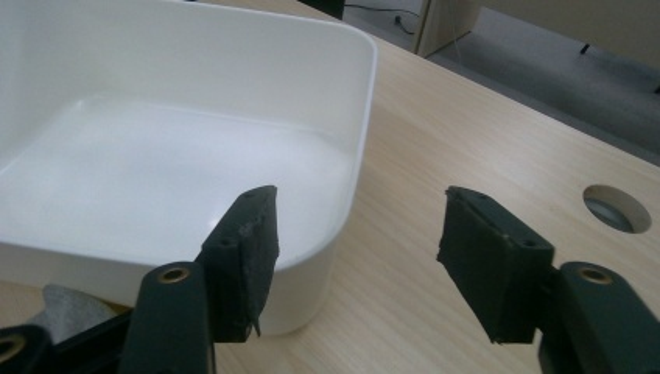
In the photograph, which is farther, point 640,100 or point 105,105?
point 640,100

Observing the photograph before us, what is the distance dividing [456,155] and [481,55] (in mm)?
1823

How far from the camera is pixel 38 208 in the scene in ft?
0.78

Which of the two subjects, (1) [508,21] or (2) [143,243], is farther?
(1) [508,21]

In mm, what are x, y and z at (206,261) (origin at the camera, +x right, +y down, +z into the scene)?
(-26, 15, 70)

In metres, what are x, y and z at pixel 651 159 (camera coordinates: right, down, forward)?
(1.319, -0.111, 1.378)

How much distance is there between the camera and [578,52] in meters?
1.92

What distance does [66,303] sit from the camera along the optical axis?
173 millimetres

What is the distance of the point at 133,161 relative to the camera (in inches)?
10.60

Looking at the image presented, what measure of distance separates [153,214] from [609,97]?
211.5 cm

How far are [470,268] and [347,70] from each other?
205 millimetres

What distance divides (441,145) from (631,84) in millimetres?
2092

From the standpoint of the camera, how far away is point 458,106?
34.8 cm

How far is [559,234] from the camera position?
25.1cm

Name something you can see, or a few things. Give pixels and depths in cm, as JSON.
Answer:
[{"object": "table", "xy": [618, 208], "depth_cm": 29.1}]

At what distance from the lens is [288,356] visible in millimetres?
186

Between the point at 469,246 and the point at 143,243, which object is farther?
the point at 143,243

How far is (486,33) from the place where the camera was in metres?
1.99
